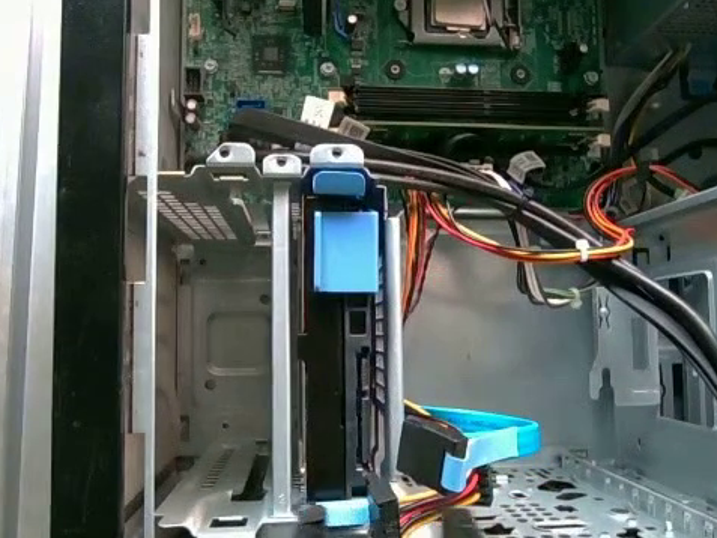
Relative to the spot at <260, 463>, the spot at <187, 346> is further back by five centimetres.
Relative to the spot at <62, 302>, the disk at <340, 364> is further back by three centimetres.
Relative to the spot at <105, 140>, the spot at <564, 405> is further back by eighteen centimetres.
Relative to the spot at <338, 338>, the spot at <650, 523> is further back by four centimetres.
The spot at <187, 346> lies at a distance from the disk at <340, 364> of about seventeen centimetres.
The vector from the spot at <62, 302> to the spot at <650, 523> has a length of twenty-three centimetres.
